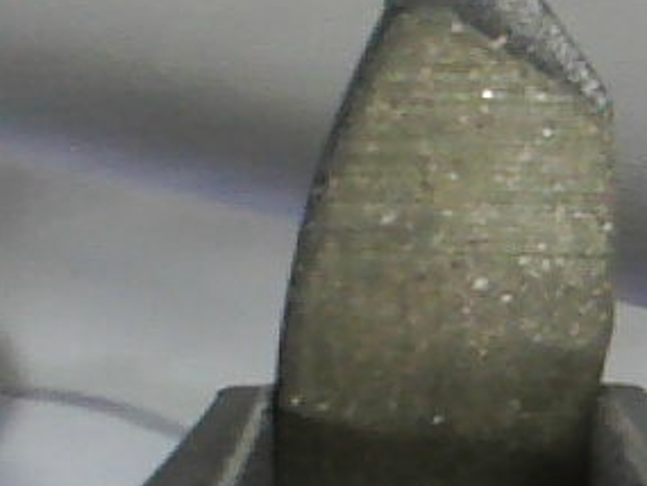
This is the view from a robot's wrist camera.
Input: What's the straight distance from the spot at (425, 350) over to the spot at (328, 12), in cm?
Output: Approximately 34.3 cm
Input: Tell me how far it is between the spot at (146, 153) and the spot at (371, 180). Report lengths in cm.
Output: Approximately 31.2 cm
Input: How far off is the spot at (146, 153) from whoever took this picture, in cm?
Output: Approximately 42.1 cm
